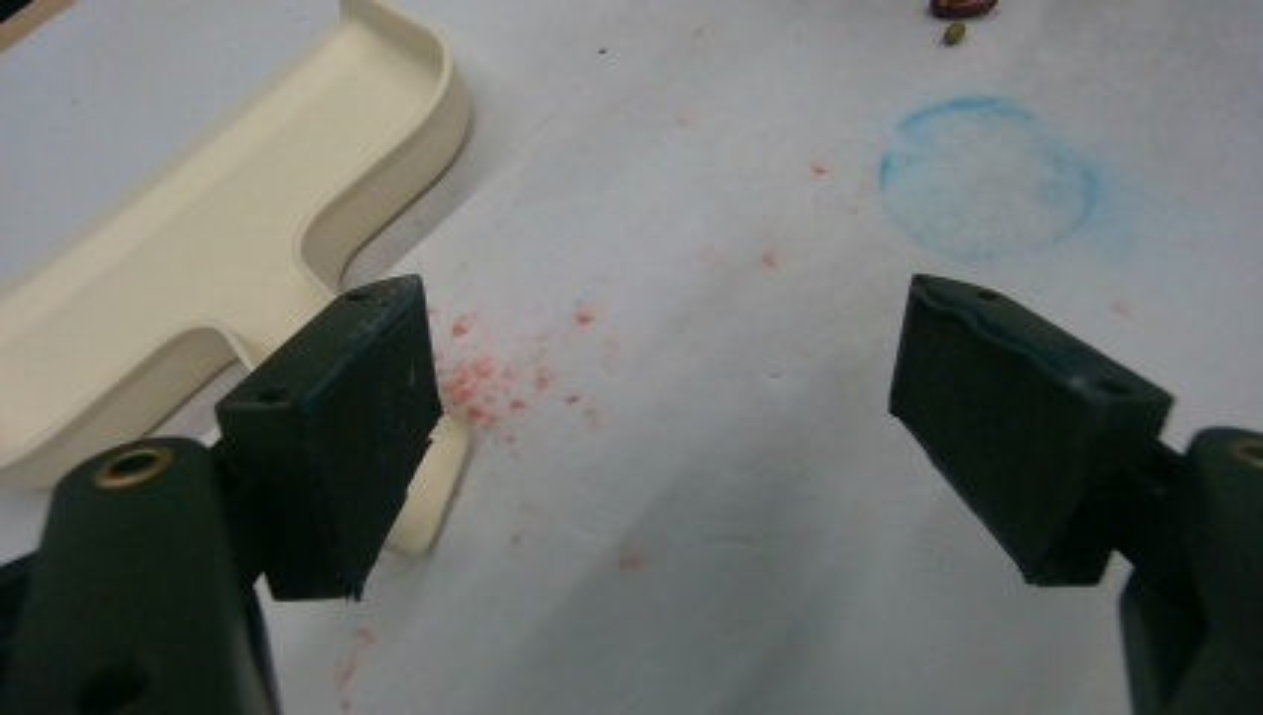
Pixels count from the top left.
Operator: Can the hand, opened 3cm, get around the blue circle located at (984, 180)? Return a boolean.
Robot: false
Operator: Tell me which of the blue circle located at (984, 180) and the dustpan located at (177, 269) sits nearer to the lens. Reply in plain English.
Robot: Comparing the blue circle located at (984, 180) and the dustpan located at (177, 269), the smaller distance from the camera belongs to the blue circle.
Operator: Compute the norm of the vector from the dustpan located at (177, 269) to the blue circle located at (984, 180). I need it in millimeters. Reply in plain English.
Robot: From the dustpan located at (177, 269) to the blue circle located at (984, 180) it is 228mm.
